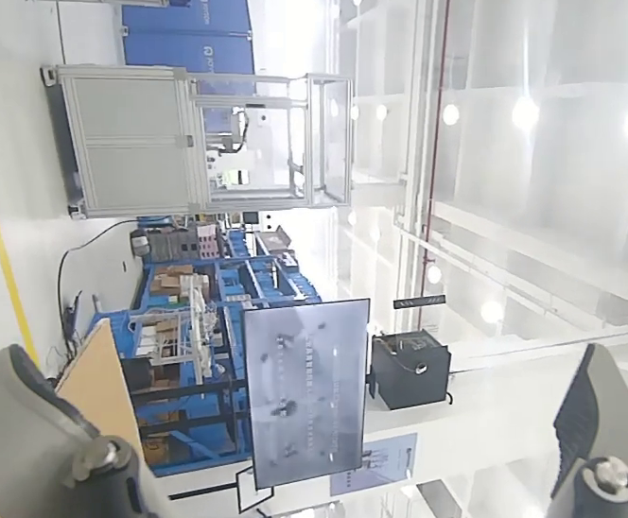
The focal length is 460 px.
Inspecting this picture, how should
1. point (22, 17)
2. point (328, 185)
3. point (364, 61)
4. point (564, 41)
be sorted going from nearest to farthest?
point (22, 17), point (328, 185), point (564, 41), point (364, 61)

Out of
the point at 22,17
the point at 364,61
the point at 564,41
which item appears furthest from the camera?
the point at 364,61

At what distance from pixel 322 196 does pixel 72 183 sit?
5.417ft

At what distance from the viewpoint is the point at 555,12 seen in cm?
458.8

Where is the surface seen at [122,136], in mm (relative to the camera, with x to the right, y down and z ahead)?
(-1195, -757, 3081)

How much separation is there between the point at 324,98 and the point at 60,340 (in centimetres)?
226.1

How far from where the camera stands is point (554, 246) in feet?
16.149

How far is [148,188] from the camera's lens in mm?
3190

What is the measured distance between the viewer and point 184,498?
280.8 centimetres

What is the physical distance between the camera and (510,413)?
3.377m

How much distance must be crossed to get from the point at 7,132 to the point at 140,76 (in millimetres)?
964

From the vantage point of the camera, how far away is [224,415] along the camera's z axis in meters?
2.542

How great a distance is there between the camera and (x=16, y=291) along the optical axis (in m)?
2.132

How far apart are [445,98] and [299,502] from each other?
562.3cm

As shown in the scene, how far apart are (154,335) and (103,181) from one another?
104.3 cm

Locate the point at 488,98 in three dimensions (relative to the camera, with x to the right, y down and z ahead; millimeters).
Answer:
(2122, -1951, 5601)

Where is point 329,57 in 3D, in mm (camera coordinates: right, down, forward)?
(274, -3293, 7937)

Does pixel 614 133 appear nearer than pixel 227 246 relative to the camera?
Yes

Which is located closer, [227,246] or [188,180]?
[188,180]

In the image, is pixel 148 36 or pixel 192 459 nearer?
pixel 192 459

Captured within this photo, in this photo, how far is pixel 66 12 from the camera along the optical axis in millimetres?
3517

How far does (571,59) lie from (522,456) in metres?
3.887

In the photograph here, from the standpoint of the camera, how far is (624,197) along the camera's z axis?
4.184 meters
